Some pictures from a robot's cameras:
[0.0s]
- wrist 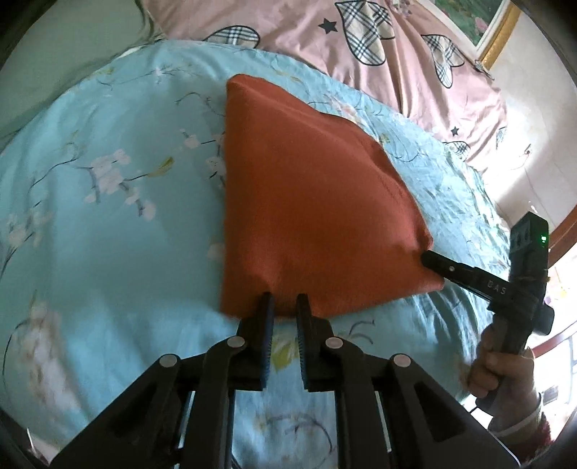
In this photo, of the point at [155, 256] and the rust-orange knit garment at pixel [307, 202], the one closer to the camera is the point at [155, 256].
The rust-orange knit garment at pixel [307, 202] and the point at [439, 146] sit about 743mm from each other.
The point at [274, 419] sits 105mm from the camera.
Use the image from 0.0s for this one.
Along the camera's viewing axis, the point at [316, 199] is 173mm out.
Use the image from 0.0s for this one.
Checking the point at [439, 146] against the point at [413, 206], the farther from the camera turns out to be the point at [439, 146].
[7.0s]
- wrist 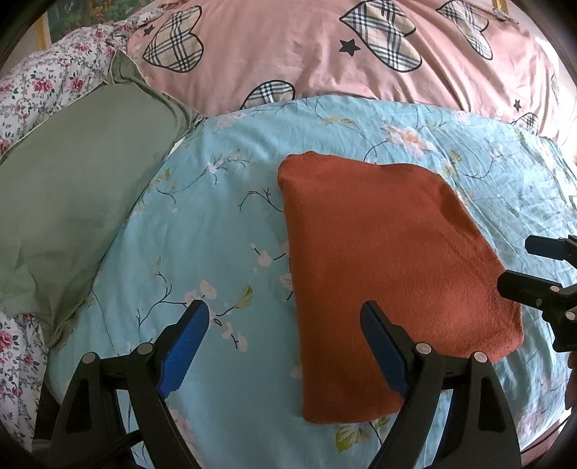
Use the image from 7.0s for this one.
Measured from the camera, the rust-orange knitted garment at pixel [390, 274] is 188mm away.
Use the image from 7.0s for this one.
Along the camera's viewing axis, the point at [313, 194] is 260mm out.
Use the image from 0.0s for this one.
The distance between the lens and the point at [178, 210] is 159mm.
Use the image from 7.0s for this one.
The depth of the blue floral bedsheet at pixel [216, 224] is 314mm.
